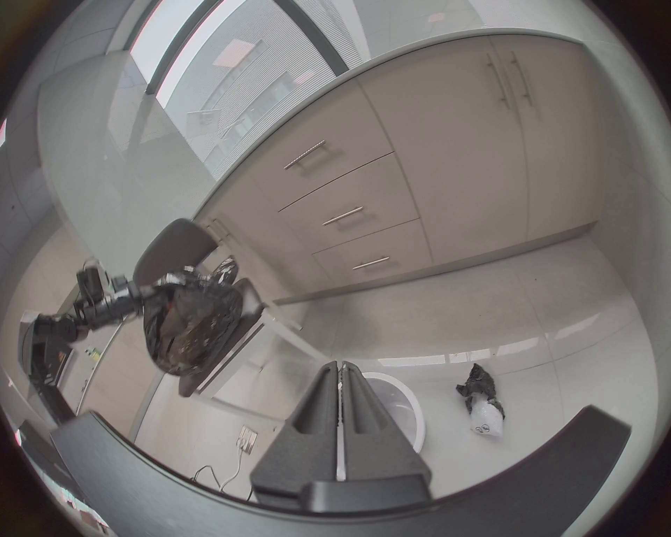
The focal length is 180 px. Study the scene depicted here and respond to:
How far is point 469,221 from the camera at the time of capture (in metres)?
0.493

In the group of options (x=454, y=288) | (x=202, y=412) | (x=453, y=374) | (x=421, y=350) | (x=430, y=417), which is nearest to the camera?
(x=430, y=417)

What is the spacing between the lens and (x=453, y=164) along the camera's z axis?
1.300 feet

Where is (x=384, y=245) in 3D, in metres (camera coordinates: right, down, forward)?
(0.178, -0.088, 0.647)

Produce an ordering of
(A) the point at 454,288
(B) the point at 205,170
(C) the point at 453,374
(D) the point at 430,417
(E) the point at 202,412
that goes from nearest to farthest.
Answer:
1. (D) the point at 430,417
2. (C) the point at 453,374
3. (A) the point at 454,288
4. (E) the point at 202,412
5. (B) the point at 205,170

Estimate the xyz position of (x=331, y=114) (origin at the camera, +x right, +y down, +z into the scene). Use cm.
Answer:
(-1.1, -40.4, 38.4)

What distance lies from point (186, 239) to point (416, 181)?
0.828 m

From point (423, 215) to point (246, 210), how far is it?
2.157ft

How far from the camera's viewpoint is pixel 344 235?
25.87 inches

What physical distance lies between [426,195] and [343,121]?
316mm

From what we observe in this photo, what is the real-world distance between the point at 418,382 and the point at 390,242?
483 millimetres

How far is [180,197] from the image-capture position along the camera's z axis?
3.071 feet

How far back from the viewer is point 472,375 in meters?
0.369

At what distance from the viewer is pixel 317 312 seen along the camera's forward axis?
1.002 meters

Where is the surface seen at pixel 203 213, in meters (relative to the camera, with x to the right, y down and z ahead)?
(-0.635, -0.269, 0.726)

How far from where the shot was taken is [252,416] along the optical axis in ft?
1.614

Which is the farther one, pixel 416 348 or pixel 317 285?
pixel 317 285

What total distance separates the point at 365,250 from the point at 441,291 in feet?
1.191

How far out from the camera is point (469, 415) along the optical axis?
1.103 ft

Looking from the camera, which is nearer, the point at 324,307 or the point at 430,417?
the point at 430,417

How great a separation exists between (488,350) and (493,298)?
0.201 m

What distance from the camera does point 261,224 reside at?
0.707 m

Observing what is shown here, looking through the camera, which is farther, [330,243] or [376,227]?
[330,243]
